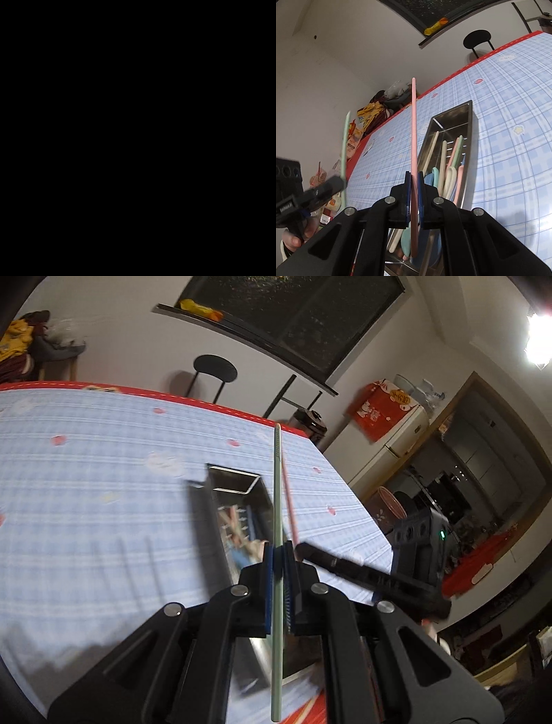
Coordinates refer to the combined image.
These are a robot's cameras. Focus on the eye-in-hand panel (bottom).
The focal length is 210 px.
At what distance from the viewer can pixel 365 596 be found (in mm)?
348

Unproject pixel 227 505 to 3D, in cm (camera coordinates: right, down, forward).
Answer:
(-7.3, 1.3, 31.3)

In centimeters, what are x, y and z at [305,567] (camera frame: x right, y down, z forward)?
(1.4, 3.3, 9.6)

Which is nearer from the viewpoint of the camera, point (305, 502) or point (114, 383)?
point (305, 502)

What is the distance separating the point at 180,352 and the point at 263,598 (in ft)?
4.157

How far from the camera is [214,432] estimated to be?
43.4 centimetres

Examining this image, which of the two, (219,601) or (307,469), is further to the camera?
(307,469)

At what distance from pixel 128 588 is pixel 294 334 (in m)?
1.668

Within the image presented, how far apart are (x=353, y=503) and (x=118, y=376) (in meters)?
1.286

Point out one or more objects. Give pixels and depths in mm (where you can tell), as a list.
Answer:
- black chair [216,368]: 907 mm
- red box [386,411]: 1589 mm
- steel tray [207,503]
- long pale green utensil [277,497]

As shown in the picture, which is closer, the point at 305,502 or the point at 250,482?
the point at 250,482

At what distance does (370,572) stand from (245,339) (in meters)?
1.322

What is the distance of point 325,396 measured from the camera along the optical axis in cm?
168.9

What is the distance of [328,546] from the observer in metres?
0.392

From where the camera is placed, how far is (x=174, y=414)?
39.3 cm

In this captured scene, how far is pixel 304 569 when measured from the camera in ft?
0.312

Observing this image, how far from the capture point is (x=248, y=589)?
80 millimetres

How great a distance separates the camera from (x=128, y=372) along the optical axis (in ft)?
2.613
